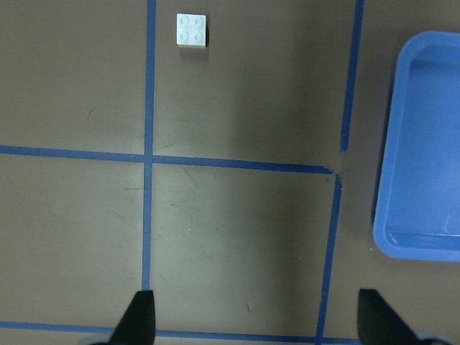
### Gripper-to-tiny white square plastic brick alignment offset, please. I need it in m. Answer in JSON. Use signs: + is right and down.
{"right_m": -0.058, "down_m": -0.201}

### find the forward offset of the tiny white square plastic brick from the fingertips along the gripper's axis
I need it in m. Answer in JSON.
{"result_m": 0.232}

